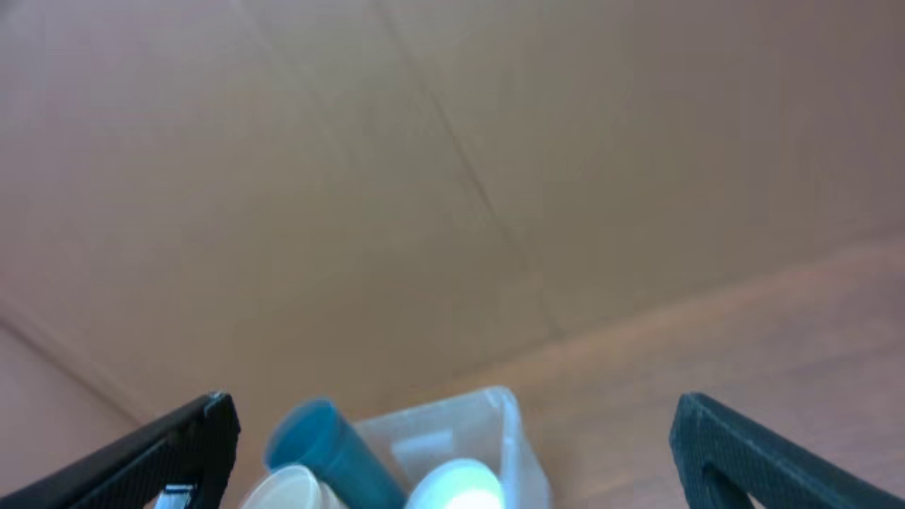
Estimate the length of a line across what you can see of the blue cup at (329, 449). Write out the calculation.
True span: about 14.9 cm
Edges: (278, 425), (393, 480)
Span in pixels = sqrt((393 - 278)^2 + (480 - 425)^2) = 127 px
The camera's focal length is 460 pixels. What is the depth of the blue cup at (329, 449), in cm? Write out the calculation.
Depth = focal length * true span / span in pixels = 460 * 14.9 / 127 = 54.0 cm
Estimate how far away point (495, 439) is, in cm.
53.4
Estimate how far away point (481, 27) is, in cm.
50.7
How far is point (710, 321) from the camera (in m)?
0.602
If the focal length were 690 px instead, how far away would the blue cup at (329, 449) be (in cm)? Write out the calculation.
Depth = focal length * true span / span in pixels = 690 * 14.9 / 127 = 81.0 cm
